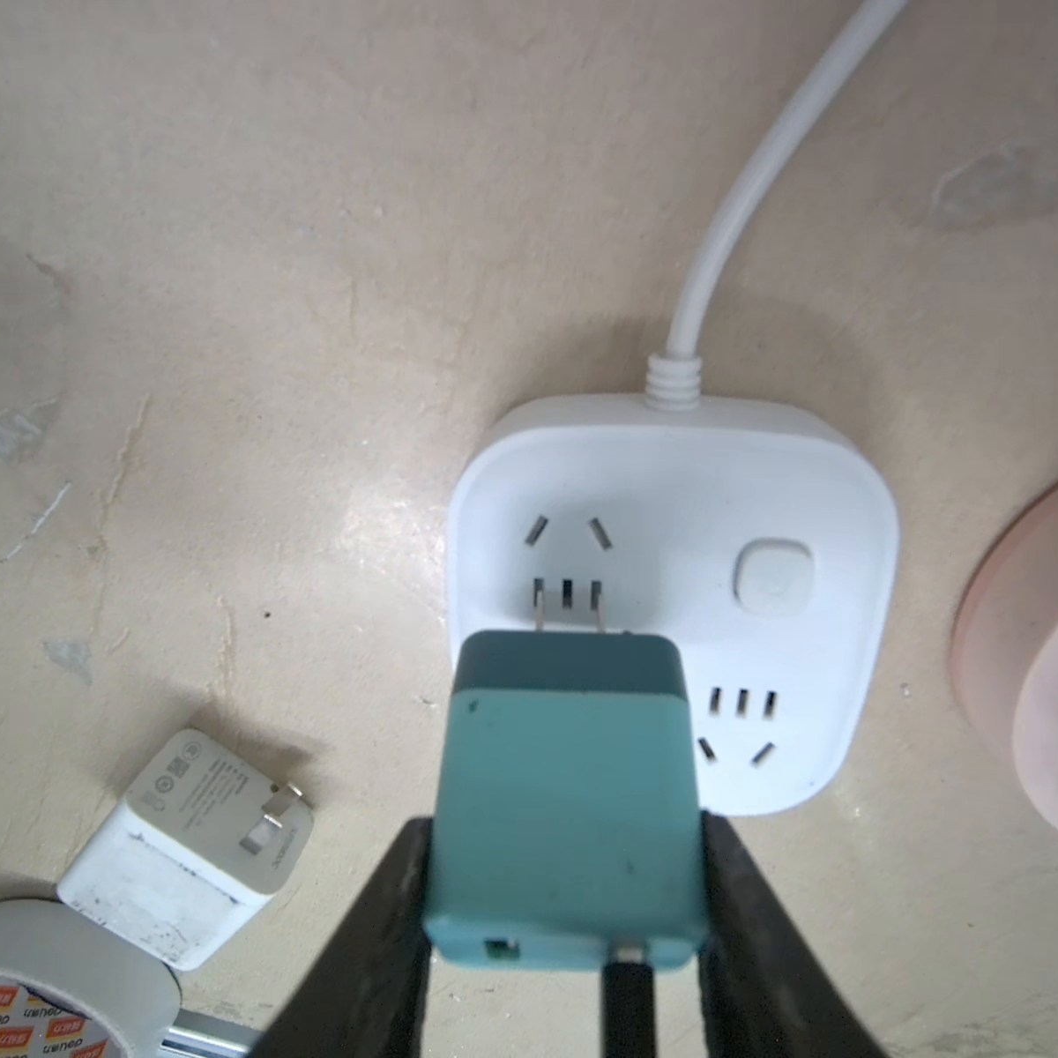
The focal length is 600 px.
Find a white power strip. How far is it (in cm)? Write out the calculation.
Position in the image: (706, 526)
Endpoints: (447, 542), (880, 637)
Size in the image = sqrt((880 - 447)^2 + (637 - 542)^2) = 443 px
Actual size: about 9.7 cm
Depth = focal length * actual size / size in the image = 600 * 9.7 / 443 = 13.1 cm
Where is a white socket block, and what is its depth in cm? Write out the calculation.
Position in the image: (189, 857)
Endpoints: (120, 803), (260, 907)
Size in the image = sqrt((260 - 120)^2 + (907 - 803)^2) = 174 px
Actual size: about 5.0 cm
Depth = focal length * actual size / size in the image = 600 * 5.0 / 174 = 17.2 cm
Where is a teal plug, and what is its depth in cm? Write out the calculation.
Position in the image: (565, 875)
Endpoints: (437, 798), (697, 804)
Size in the image = sqrt((697 - 437)^2 + (804 - 798)^2) = 260 px
Actual size: about 3.8 cm
Depth = focal length * actual size / size in the image = 600 * 3.8 / 260 = 8.8 cm
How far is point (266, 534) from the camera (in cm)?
16.8
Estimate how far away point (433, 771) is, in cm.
19.8
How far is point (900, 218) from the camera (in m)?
0.126
